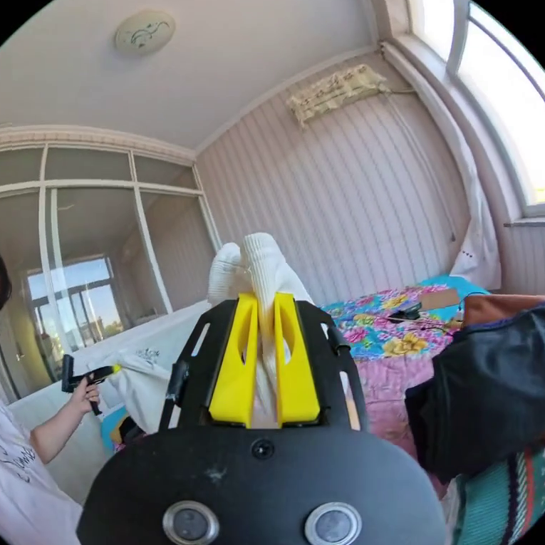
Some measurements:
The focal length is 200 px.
Is the point at column 422, row 169 further away from the camera than the point at column 158, row 127? Answer: No
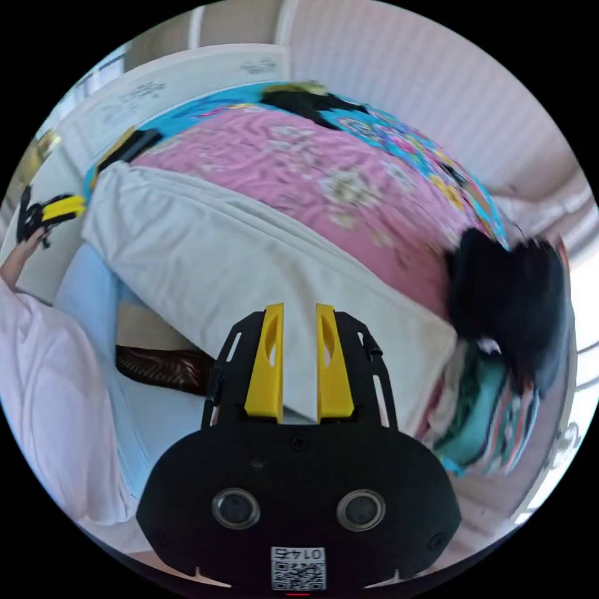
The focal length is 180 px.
Is the point at column 424, row 199 further away from the camera than the point at column 415, row 169? Answer: No
